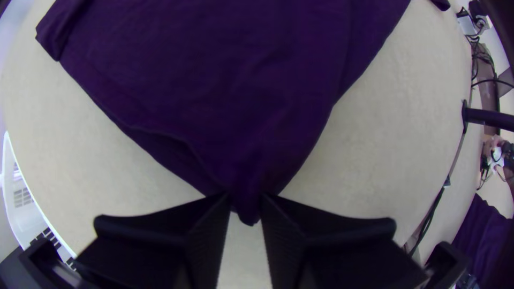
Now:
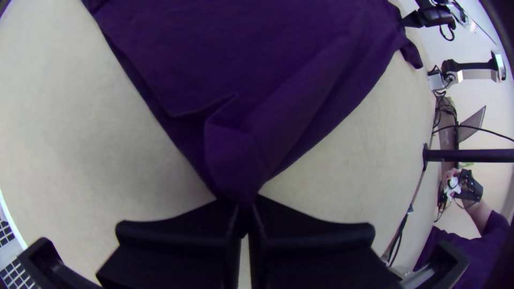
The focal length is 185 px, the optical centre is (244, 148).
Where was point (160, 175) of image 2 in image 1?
[138, 181]
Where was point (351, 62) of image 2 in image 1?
[341, 8]
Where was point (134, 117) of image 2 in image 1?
[108, 138]
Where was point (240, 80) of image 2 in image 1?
[183, 75]
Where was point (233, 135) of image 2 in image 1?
[185, 137]
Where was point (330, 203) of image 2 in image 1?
[327, 190]
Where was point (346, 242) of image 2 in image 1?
on the gripper
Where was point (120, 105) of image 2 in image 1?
[97, 130]
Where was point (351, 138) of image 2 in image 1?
[353, 107]
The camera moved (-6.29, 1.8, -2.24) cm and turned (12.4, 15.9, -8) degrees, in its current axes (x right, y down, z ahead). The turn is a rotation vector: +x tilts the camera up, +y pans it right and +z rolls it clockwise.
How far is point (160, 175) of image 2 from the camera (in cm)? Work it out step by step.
Same point in image 1: (138, 181)
Lens distortion: too large to triangulate
Depth ~ 11.5 cm
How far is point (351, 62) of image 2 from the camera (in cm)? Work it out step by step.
Same point in image 1: (341, 8)
Lens distortion: too large to triangulate
Depth ~ 16.9 cm
